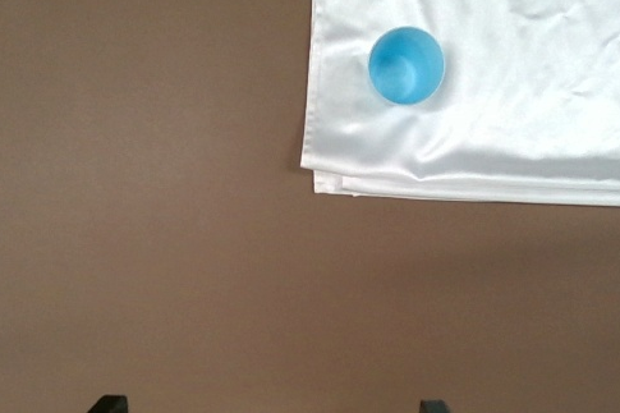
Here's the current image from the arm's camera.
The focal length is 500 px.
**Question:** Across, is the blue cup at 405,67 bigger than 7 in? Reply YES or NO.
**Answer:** NO

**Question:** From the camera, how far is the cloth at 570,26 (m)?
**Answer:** 0.557 m

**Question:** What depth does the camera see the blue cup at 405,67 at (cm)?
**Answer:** 53.2 cm

